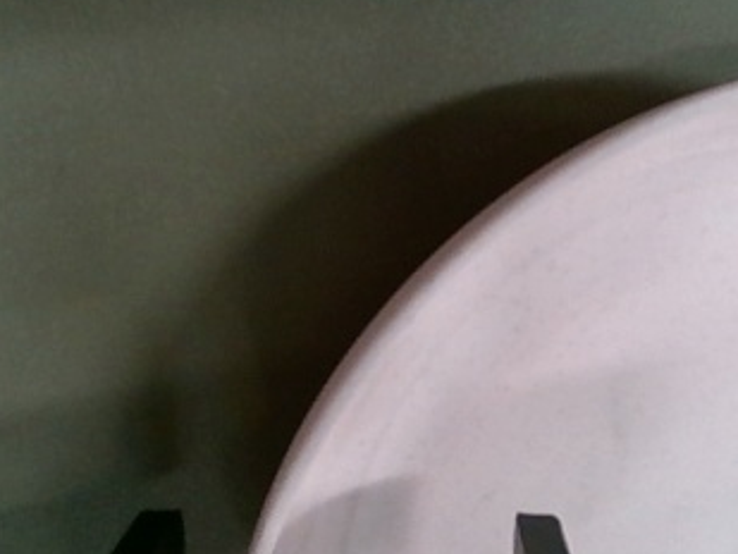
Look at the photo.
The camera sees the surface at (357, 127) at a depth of 0.150 m.
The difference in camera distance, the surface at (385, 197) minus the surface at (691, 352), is -0.028 m.
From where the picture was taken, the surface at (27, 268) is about 0.141 m away.
